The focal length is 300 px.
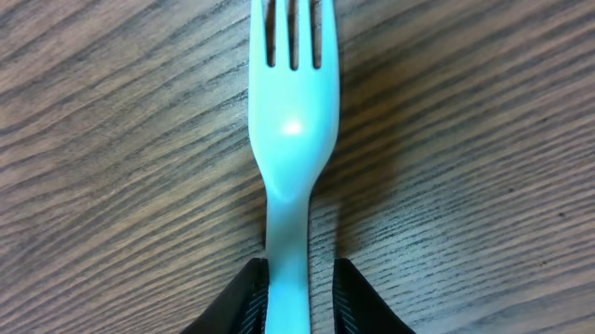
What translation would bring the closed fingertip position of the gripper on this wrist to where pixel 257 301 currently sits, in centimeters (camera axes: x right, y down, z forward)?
(-1.0, 0.2, -1.4)

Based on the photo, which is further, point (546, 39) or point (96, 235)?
point (96, 235)

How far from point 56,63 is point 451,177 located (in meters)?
0.125

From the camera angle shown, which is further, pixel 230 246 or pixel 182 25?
pixel 230 246

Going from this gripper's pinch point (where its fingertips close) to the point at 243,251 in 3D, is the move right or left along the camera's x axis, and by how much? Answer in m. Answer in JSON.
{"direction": "left", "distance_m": 0.018}

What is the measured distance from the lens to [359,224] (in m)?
0.099

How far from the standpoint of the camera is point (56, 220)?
0.111m

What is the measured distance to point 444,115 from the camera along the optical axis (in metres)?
0.085

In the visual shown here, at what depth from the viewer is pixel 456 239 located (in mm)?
98

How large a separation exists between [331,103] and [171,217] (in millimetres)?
68

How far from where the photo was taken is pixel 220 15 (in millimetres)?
82

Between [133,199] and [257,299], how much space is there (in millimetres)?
58

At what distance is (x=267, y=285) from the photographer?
99 mm

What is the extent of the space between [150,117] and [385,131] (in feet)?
0.236

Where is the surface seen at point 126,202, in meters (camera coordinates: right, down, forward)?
(-0.059, 0.013, 0.105)

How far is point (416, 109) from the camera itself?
85 mm

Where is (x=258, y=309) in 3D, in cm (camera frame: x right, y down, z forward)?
(-1.0, 4.0, 8.3)

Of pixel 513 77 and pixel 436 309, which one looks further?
pixel 436 309

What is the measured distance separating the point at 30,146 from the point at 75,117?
0.022 m

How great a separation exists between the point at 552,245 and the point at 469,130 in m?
0.049

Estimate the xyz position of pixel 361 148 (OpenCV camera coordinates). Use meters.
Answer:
(0.020, -0.005, 0.090)

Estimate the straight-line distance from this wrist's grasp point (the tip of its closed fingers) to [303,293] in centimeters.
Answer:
1.5

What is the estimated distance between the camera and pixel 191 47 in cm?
8.5

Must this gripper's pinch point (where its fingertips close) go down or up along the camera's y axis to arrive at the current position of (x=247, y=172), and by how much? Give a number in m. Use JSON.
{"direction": "up", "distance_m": 0.033}

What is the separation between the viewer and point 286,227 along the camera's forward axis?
99 mm
